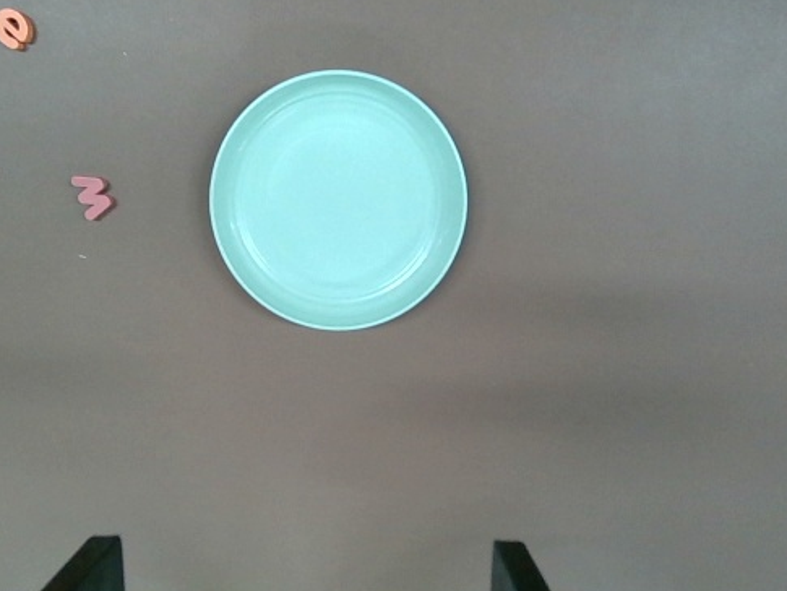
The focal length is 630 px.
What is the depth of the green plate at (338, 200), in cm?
48.0
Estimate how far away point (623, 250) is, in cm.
51.9
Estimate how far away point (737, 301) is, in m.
0.53
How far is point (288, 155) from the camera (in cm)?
48.9
